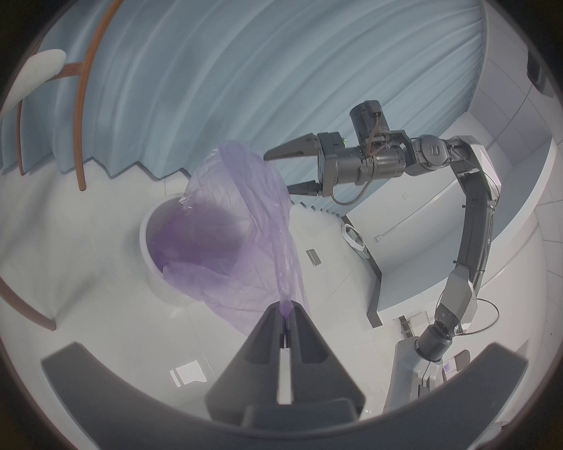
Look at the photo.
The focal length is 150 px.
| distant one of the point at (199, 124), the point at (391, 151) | the point at (199, 124) |
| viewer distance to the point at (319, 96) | 47 centimeters |
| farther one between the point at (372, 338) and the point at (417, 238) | the point at (417, 238) |
